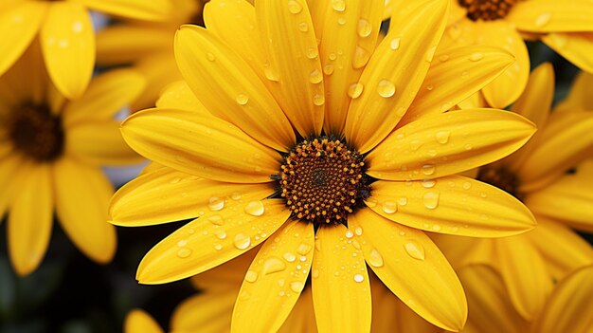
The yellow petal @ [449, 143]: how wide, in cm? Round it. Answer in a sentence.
The width of the yellow petal @ [449, 143] is 1 centimeter.
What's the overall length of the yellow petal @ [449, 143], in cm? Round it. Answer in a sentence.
Measured end to end, the yellow petal @ [449, 143] is approximately 3 centimeters.
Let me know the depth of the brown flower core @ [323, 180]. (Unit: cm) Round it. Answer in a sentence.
The distance from the camera to the brown flower core @ [323, 180] is 21 centimeters.
